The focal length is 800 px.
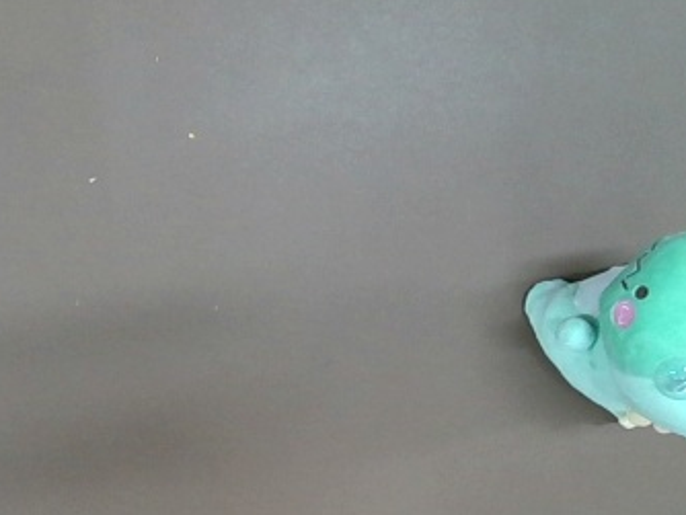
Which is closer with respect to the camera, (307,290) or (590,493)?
(307,290)

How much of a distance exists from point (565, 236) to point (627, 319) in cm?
15.1

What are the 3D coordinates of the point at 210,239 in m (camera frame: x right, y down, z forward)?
(-0.103, -0.014, 0.614)

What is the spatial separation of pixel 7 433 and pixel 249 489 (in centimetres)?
20.5

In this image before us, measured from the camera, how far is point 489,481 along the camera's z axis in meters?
0.661

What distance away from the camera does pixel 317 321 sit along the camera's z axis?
63.0 cm

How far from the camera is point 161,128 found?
0.601 metres

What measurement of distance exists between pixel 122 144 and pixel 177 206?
6.3cm

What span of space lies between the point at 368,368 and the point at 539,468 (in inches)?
6.50

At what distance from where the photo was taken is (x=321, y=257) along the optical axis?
24.62 inches

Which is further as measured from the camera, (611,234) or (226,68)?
(611,234)

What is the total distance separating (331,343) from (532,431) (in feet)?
0.590

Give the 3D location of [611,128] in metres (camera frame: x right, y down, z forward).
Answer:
(0.199, -0.096, 0.641)

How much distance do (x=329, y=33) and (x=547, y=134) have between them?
0.181 m

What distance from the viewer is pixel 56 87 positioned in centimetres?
58.8

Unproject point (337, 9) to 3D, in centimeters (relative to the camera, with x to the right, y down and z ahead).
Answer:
(-0.6, -18.2, 60.7)

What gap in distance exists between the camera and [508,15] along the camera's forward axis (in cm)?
62.3

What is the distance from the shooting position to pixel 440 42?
0.619 m

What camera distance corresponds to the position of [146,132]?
1.968 feet

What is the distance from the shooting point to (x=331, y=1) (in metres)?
0.606
